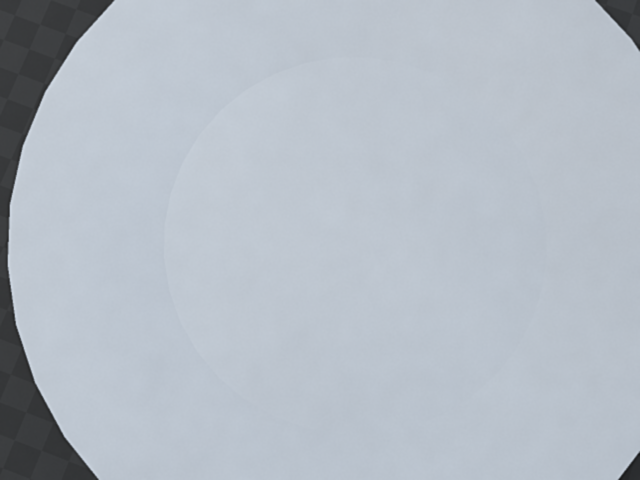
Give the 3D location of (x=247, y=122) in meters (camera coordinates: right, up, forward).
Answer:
(-0.024, 0.038, 0.379)

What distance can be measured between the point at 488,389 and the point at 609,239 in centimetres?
6.1

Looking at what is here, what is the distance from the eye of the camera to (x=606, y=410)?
1.155ft

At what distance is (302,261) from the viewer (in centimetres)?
37.1

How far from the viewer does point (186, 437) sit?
35.4cm

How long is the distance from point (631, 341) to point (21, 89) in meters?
0.213

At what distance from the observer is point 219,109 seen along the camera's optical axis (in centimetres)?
37.9

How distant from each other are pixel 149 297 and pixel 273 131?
0.067 metres

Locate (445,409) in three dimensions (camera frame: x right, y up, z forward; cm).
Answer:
(3.9, -5.3, 36.3)

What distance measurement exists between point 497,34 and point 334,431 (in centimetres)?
13.8

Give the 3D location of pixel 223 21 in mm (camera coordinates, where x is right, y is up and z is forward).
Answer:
(-31, 71, 376)

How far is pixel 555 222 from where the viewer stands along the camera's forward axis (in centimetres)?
37.2

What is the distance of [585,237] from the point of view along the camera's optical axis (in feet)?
1.208

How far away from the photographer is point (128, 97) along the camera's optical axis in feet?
1.217

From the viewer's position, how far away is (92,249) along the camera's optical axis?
363 millimetres

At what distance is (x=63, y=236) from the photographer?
1.184 feet

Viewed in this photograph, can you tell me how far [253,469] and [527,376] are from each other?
0.295 feet
